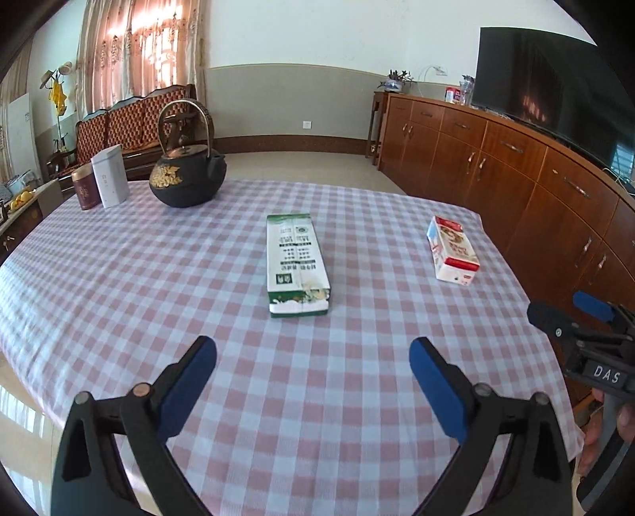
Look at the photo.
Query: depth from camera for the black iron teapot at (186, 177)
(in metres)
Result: 0.331 m
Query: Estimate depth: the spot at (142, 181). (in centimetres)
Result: 49.3 cm
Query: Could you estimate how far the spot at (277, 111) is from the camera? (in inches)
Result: 80.7 in
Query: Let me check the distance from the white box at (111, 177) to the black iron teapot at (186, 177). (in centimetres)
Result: 23.2 cm
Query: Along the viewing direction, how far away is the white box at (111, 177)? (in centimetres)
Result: 35.7 cm
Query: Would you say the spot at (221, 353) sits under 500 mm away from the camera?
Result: Yes
